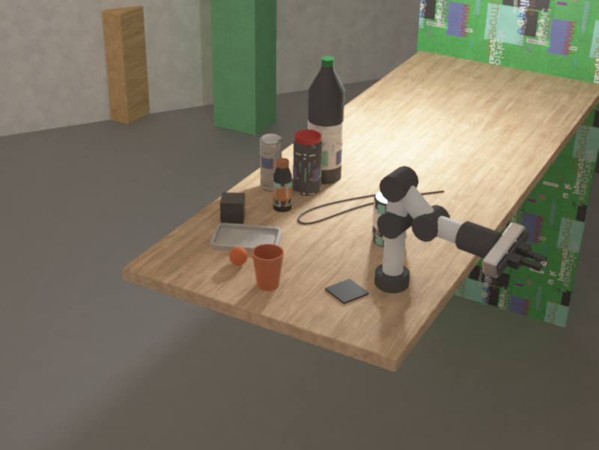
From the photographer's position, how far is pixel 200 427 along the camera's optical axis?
9.732ft

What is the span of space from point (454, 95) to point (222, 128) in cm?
223.1

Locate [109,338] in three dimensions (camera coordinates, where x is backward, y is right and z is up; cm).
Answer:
(-336.0, -66.6, -39.8)

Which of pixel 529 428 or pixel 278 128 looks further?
pixel 278 128

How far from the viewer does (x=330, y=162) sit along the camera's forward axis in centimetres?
235.6

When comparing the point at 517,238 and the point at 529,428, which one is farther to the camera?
the point at 529,428

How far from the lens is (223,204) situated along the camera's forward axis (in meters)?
2.177

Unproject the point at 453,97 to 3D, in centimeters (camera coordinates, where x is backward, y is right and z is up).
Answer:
(-290.3, 46.6, 38.5)

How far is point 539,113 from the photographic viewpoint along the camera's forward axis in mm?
2806

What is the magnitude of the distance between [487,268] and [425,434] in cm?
131.8

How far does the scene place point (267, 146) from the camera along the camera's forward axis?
2281mm

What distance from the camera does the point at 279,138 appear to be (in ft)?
7.529

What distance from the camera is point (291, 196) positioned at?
2253 millimetres

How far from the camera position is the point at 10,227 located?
403.2 centimetres

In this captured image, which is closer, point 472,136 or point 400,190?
point 400,190

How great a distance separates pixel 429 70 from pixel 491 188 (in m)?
0.843

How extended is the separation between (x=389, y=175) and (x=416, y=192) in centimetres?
6.5
